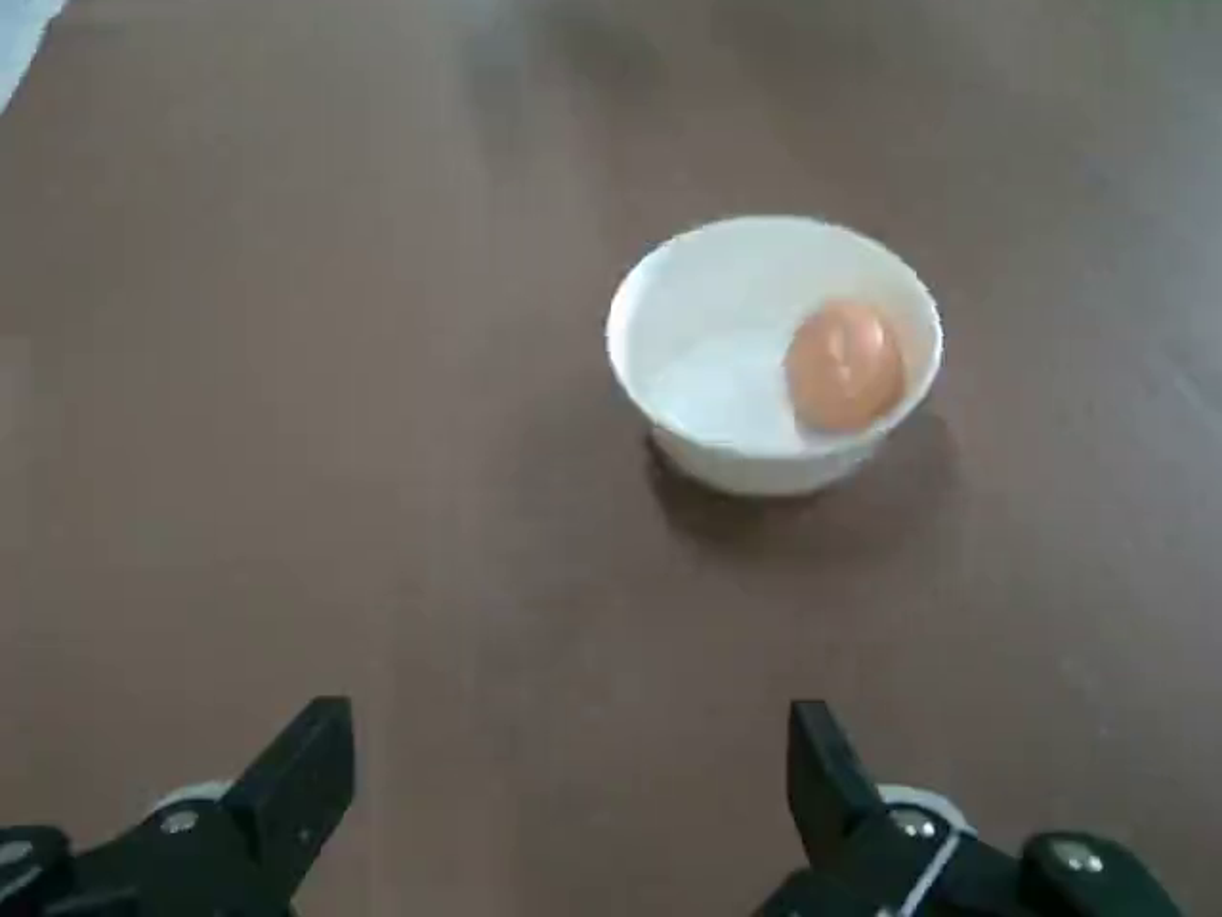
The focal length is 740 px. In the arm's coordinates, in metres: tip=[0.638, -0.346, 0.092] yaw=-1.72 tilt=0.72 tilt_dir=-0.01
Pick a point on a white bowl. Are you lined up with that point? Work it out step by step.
White bowl: at (701, 323)
Where the gripper would land if it went straight down: (625, 790)
Offset right in the image ≈ 0.033 m
Offset up in the image ≈ 0.165 m
Image right, in the arm's axes = (cos(yaw), sin(yaw)) = (cos(-1.72), sin(-1.72)) = (-0.149, -0.989)
Image up, in the arm's axes = (-sin(yaw), cos(yaw)) = (0.989, -0.149)
Move = offset right · image right + offset up · image up = 0.033 · (-0.149, -0.989) + 0.165 · (0.989, -0.149) = (0.158, -0.057) m
Goal = tip + move = (0.638, -0.346) + (0.158, -0.057) = (0.796, -0.403) m
Distance to move = √(0.158² + (-0.057)²) = 0.168 m
Lined up (within 0.02 m)? 0.168 ≥ 0.02, so no
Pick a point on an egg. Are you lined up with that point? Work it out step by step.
Egg: at (842, 358)
Where the gripper would land if it went straight down: (625, 790)
Offset right in the image ≈ 0.084 m
Offset up in the image ≈ 0.141 m
Image right, in the arm's axes = (cos(yaw), sin(yaw)) = (cos(-1.72), sin(-1.72)) = (-0.149, -0.989)
Image up, in the arm's axes = (-sin(yaw), cos(yaw)) = (0.989, -0.149)
Move = offset right · image right + offset up · image up = 0.084 · (-0.149, -0.989) + 0.141 · (0.989, -0.149) = (0.127, -0.104) m
Goal = tip + move = (0.638, -0.346) + (0.127, -0.104) = (0.765, -0.450) m
Distance to move = √(0.127² + (-0.104)²) = 0.164 m
Lined up (within 0.02 m)? 0.164 ≥ 0.02, so no
